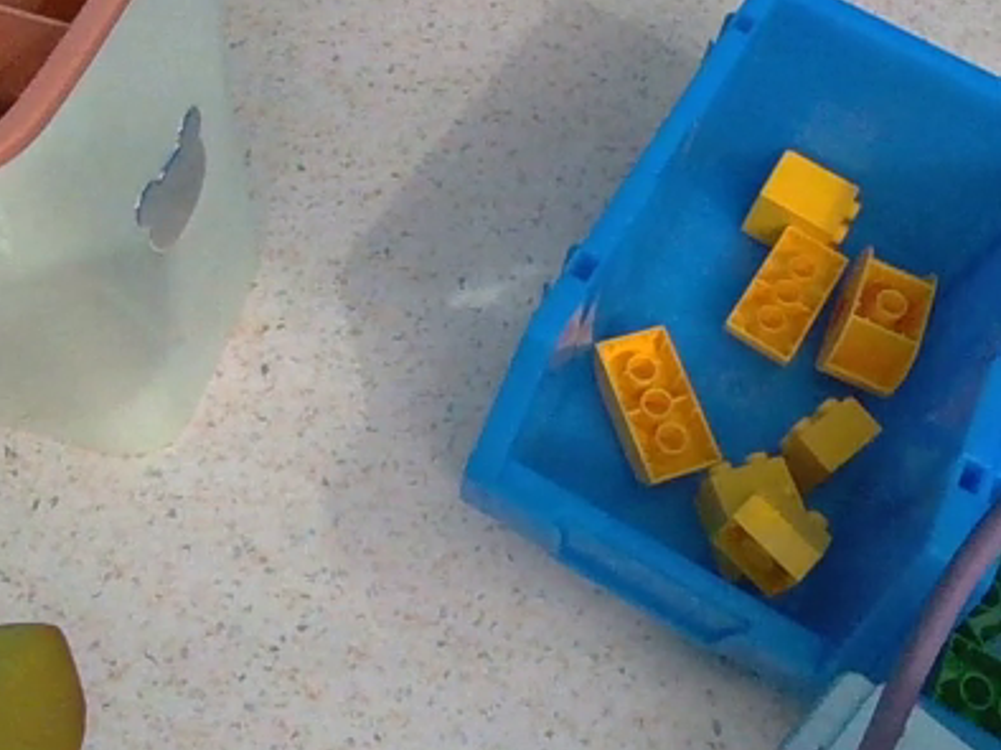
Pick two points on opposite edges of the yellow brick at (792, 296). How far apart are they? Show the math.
True size ≈ 3.3 cm
Endpoints: (757, 275), (820, 314)
Size in pixels = √((820 − 757)² + (314 − 275)²) = 74 px
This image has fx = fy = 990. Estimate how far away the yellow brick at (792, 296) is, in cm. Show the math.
Distance = focal length × true size / size in pixels = 990 × 3.3 / 74 = 44.1 cm
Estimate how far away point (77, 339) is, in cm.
30.4
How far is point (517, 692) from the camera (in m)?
0.374
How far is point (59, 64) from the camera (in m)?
0.238
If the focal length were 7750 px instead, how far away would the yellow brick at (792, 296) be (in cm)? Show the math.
Distance = focal length × true size / size in pixels = 7750 × 3.3 / 74 = 345.6 cm
